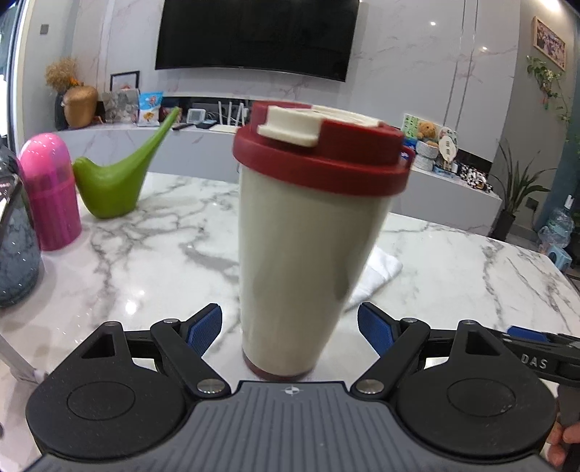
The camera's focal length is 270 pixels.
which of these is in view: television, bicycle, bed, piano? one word Television
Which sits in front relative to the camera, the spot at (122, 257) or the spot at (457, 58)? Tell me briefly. Pretty sure it's the spot at (122, 257).
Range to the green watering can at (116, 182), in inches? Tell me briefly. Maybe 12.7 inches.
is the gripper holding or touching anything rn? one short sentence It doesn't appear to be holding anything, though the cup is just ahead between its fingers.
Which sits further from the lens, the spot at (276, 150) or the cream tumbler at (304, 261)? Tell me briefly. The cream tumbler at (304, 261), it's more distant.
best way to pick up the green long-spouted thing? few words Grip its body, keep it upright.
